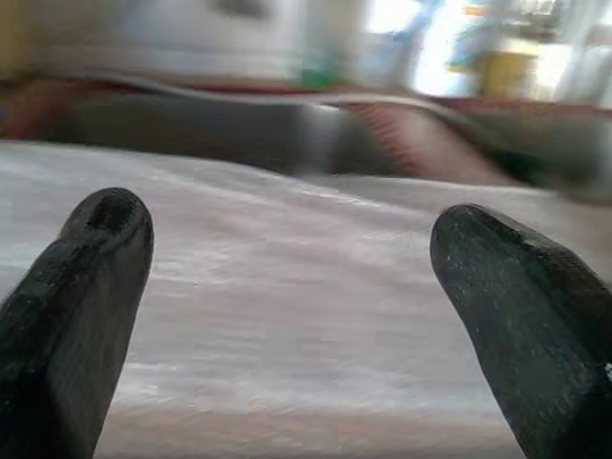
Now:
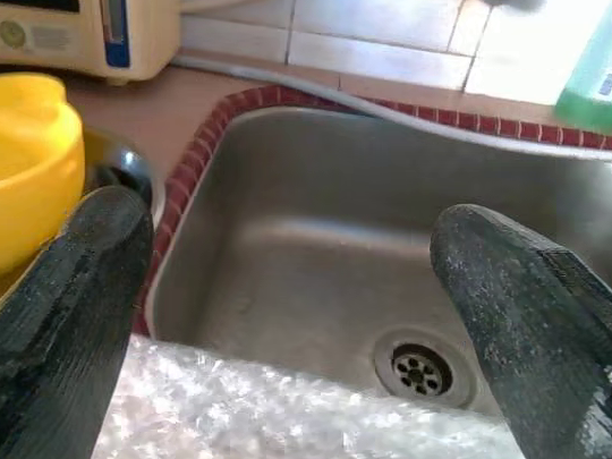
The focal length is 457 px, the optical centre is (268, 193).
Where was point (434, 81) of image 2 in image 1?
[222, 70]
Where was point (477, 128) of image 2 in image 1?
[240, 93]
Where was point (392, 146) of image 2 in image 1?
[187, 111]
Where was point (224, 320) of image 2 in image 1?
hidden
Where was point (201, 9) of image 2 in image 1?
[53, 37]
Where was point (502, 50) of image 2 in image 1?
[259, 46]
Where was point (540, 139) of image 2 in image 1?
[280, 96]
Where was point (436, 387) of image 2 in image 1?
hidden
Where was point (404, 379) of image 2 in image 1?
hidden
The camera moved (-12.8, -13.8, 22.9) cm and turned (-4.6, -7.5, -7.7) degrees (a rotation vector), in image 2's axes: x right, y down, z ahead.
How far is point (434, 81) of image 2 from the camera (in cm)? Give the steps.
Match in image 1: (222, 70)
Lens distortion: small
Corrected for the turn = (222, 70) rotated by (4.6, 7.5, 7.7) degrees = (301, 29)
Disparity in x = 301 - 434 = -133 px
Pixels from centre = 301 - 268 = 33 px
Depth = (focal length * move right - pixels from centre * move ahead) / disparity = (457 * (-12.8) - 33 * 22.9) / (-133) = (-5849.6 - 755.7) / (-133) = -6605.3 / (-133) = 49.7 cm
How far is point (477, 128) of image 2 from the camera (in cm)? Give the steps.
Match in image 1: (240, 93)
Lens distortion: small
Corrected for the turn = (240, 93) rotated by (4.6, 7.5, 7.7) degrees = (316, 55)
Disparity in x = 316 - 477 = -161 px
Pixels from centre = 316 - 268 = 48 px
Depth = (focal length * move right - pixels from centre * move ahead) / disparity = (457 * (-12.8) - 48 * 22.9) / (-161) = (-5849.6 - 1099.2) / (-161) = -6948.8 / (-161) = 43.2 cm
